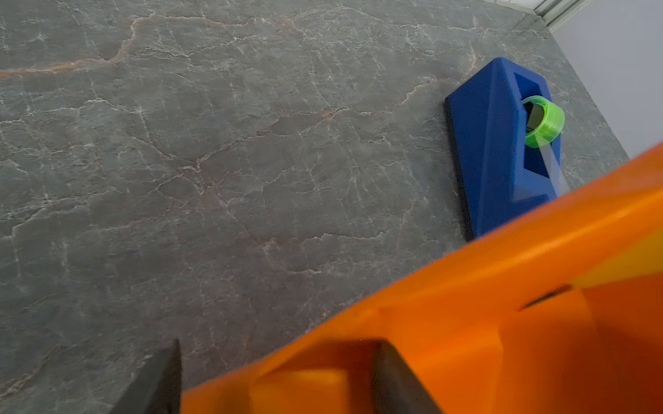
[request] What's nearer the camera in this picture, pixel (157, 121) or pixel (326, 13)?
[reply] pixel (157, 121)
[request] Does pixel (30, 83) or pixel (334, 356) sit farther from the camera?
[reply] pixel (30, 83)
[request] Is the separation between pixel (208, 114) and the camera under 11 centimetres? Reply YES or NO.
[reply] NO
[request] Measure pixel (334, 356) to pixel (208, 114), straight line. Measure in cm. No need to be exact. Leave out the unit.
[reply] 21
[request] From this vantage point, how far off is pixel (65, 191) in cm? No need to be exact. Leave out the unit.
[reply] 19
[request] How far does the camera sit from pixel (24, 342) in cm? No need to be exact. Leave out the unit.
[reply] 17
